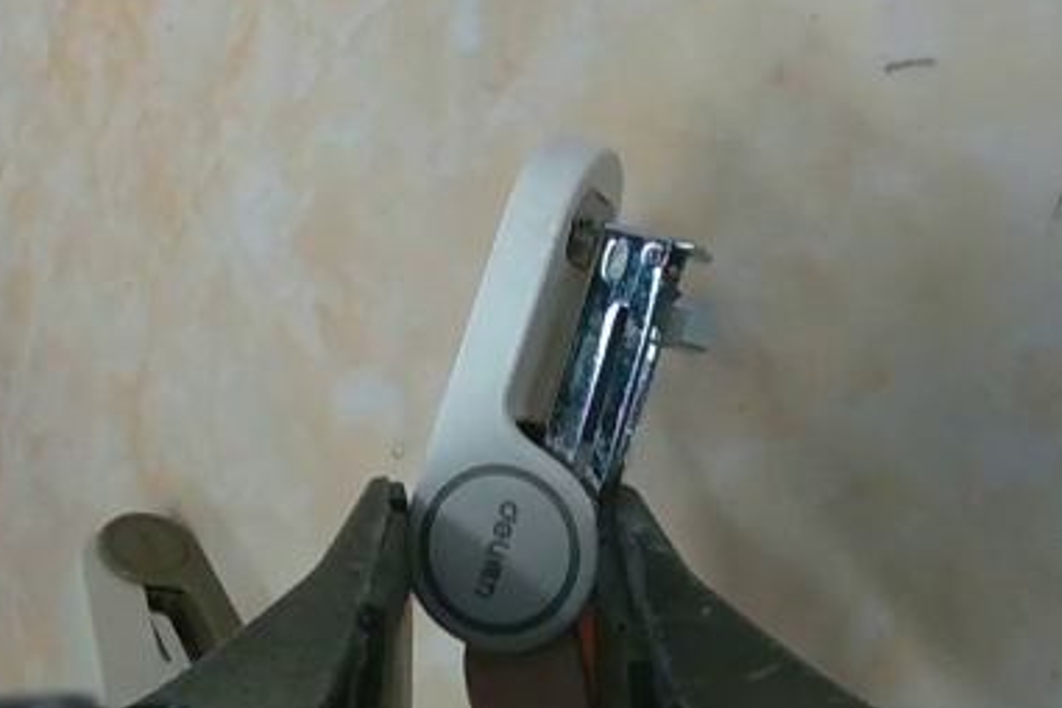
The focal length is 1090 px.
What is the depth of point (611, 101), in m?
0.19
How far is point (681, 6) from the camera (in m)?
0.18
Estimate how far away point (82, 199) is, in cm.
35.3
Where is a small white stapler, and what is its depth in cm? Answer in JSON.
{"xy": [578, 313], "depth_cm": 14.0}
